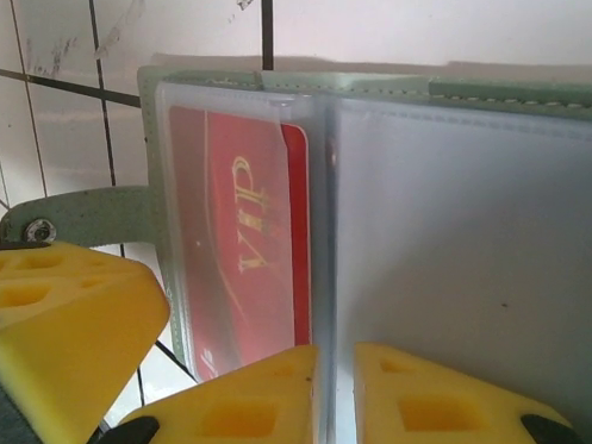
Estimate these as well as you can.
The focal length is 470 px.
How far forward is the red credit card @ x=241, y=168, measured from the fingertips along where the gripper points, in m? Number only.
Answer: 0.027
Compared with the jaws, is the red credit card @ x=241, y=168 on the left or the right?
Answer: left
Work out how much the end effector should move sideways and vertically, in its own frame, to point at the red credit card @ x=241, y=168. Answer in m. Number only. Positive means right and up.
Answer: [-0.021, 0.031]
